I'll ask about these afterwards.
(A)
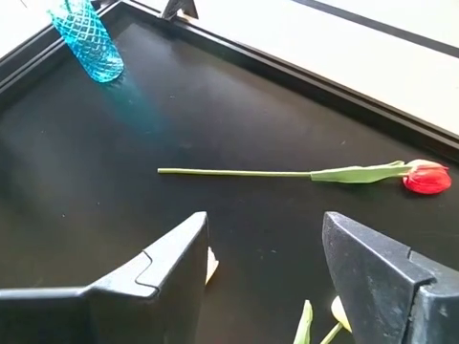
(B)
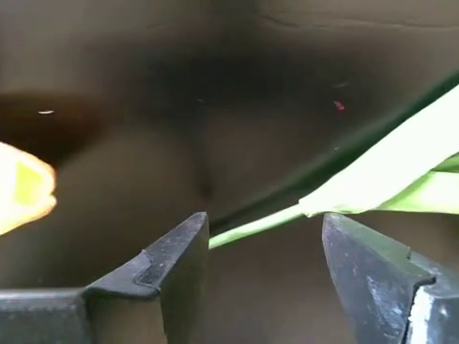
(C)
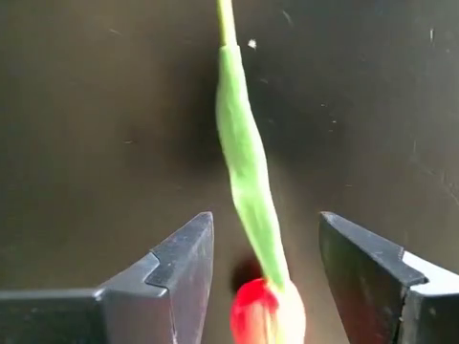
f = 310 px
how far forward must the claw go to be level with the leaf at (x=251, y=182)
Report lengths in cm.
The leaf at (x=251, y=182): 2.0 cm.
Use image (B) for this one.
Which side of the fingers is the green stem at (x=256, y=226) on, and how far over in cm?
Roughly 0.5 cm left.
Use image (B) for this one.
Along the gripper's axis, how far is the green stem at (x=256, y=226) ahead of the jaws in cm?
Approximately 1.8 cm.
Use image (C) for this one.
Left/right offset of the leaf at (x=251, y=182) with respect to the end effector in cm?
Probably 0.7 cm left.
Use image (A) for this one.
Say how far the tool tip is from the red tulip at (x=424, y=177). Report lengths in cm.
28.8 cm.
